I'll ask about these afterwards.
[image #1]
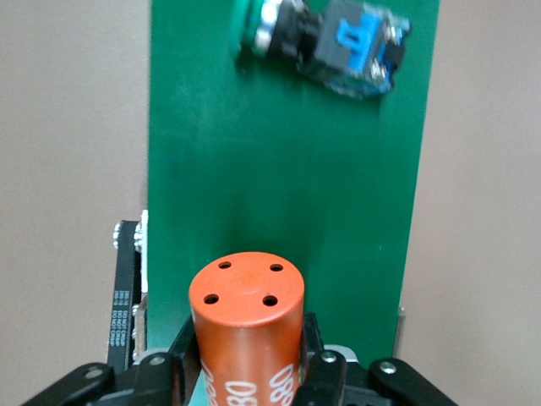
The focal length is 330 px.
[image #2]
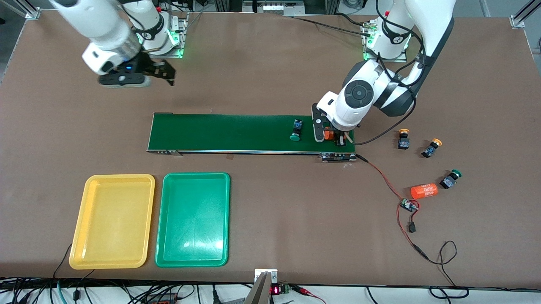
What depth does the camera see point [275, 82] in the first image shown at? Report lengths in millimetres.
169 millimeters
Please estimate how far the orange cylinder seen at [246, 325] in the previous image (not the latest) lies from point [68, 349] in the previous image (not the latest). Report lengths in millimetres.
222 millimeters
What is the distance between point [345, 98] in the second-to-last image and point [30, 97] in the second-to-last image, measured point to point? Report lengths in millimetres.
213 millimeters
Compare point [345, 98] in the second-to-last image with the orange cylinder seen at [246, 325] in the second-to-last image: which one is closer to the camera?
the orange cylinder seen at [246, 325] in the second-to-last image
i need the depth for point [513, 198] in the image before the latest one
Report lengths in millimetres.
275 millimeters
